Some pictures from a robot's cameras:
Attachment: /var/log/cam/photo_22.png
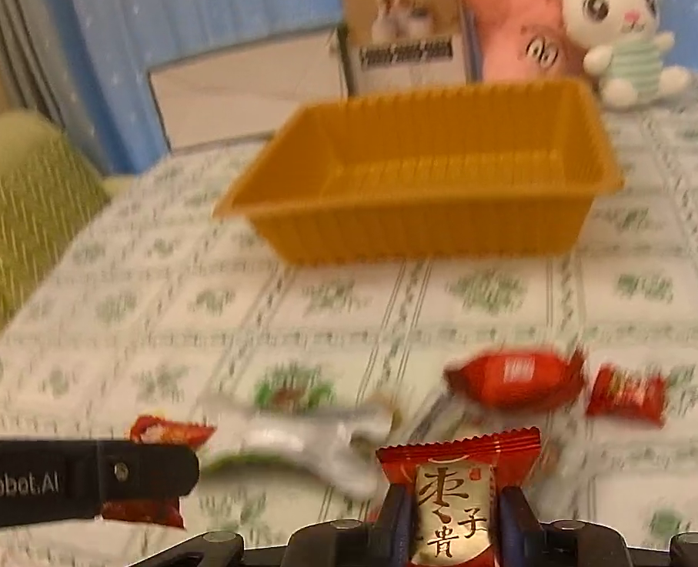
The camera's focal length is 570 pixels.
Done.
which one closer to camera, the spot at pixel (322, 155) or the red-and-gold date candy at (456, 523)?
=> the red-and-gold date candy at (456, 523)
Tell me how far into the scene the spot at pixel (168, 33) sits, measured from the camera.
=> 119.3 cm
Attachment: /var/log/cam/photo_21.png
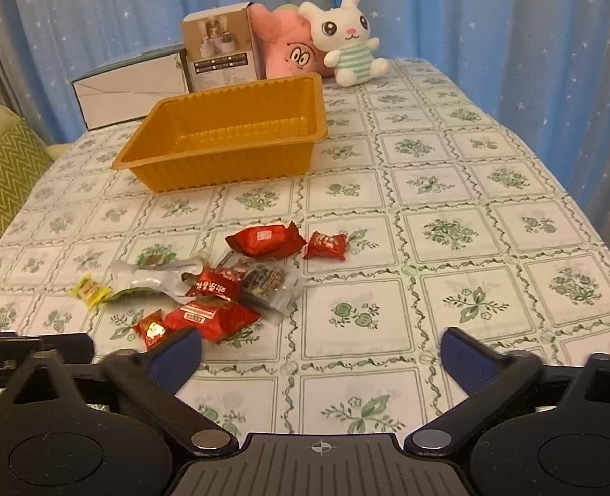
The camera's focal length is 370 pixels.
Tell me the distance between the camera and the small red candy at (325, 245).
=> 34.0 cm
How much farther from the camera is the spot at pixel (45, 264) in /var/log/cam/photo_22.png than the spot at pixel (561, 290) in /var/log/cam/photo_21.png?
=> 91.6 cm
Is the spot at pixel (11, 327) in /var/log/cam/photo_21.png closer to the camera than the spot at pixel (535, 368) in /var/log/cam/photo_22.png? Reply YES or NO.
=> NO
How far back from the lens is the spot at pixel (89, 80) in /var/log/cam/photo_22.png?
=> 138.0 cm
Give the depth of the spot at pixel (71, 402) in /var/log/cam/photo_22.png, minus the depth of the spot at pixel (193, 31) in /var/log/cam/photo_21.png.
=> -25.4 cm
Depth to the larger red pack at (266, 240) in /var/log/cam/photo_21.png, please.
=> 33.1 cm
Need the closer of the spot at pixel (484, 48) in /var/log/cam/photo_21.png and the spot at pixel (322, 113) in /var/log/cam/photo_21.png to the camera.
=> the spot at pixel (322, 113) in /var/log/cam/photo_21.png
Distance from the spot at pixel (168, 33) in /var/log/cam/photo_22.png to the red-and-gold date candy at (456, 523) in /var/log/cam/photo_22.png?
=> 132.5 cm
